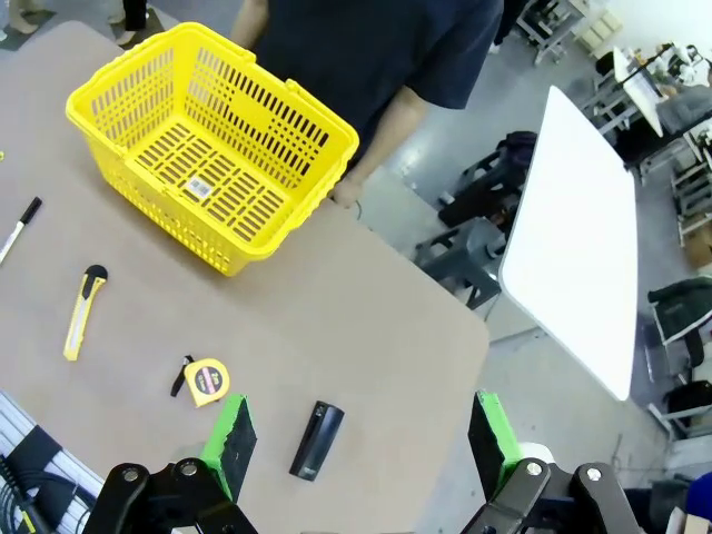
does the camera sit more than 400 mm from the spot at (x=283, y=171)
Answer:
yep
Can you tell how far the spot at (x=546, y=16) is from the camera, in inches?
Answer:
154.2
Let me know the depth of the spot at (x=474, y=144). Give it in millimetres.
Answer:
2532
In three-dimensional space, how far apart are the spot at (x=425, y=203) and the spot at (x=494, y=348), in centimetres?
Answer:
108.6
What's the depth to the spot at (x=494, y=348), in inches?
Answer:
49.1
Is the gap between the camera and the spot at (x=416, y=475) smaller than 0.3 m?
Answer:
nope
